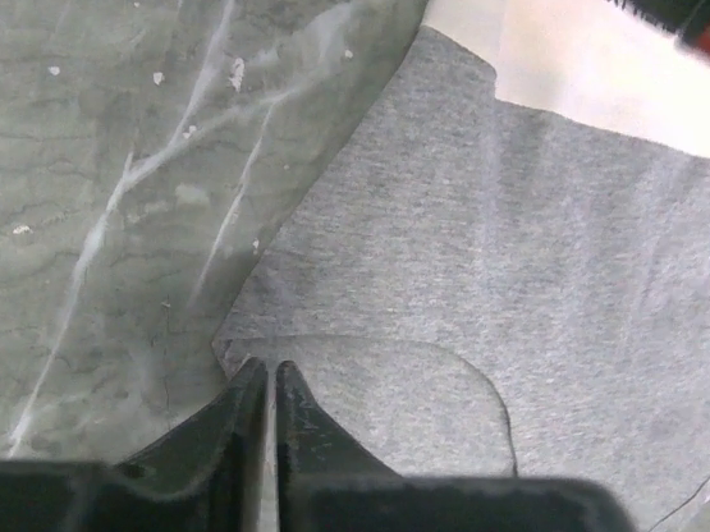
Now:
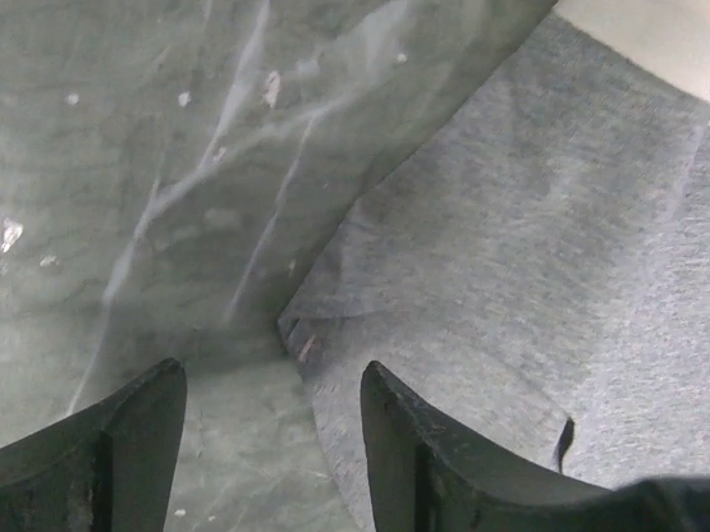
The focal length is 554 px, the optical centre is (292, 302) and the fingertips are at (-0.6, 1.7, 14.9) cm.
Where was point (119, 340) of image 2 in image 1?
[88, 317]
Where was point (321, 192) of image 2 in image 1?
[282, 173]
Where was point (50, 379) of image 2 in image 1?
[16, 357]
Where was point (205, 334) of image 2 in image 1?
[173, 311]
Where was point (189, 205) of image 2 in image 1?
[161, 179]
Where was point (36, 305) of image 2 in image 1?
[6, 276]
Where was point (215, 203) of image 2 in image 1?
[185, 179]
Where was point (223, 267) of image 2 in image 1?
[191, 243]
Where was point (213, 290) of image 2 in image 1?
[181, 266]
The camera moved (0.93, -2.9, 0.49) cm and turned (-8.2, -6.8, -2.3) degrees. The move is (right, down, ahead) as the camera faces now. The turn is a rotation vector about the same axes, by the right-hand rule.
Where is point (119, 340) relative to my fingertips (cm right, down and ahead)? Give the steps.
Same point in image 1: (88, 317)
Lens distortion: small
Without the rotation = (88, 317) rotated by (8.2, 6.8, 2.3) degrees = (160, 232)
Disparity in y = 232 - 340 = -108 px
Pixels from centre = 232 - 302 = -70 px
Depth = (focal length × move down - pixels from centre × move ahead) / disparity = (554 × (-2.9) - (-70) × 0.49) / (-108) = (-1606.6 - (-34.3)) / (-108) = -1572.3 / (-108) = 14.6 cm
Right of the camera = (x - centre x) × depth / focal length = (119 - 292) × 14.6 / 554 = -4.6 cm
Down from the camera = (y - centre y) × depth / focal length = (340 - 302) × 14.6 / 554 = 1.0 cm
Offset = (right, down, depth) - fingertips = (-4.6, 1.0, 14.6) - (-0.6, 1.7, 14.9) = (-4.0, -0.7, -0.3) cm
Between the fingers? maybe
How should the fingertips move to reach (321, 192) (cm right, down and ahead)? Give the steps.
Same point in image 1: (282, 173)
Lens distortion: small
Without the rotation = (282, 173) rotated by (8.2, 6.8, 2.3) degrees = (356, 86)
Disparity in y = 86 - 192 = -106 px
Pixels from centre = 86 - 302 = -216 px
Depth = (focal length × move down - pixels from centre × move ahead) / disparity = (554 × (-2.9) - (-216) × 0.49) / (-106) = (-1606.6 - (-105.84)) / (-106) = -1500.76 / (-106) = 14.2 cm
Right of the camera = (x - centre x) × depth / focal length = (321 - 292) × 14.2 / 554 = 0.7 cm
Down from the camera = (y - centre y) × depth / focal length = (192 - 302) × 14.2 / 554 = -2.8 cm
Offset = (right, down, depth) - fingertips = (0.7, -2.8, 14.2) - (-0.6, 1.7, 14.9) = (1.3, -4.5, -0.7) cm
Between the fingers? no
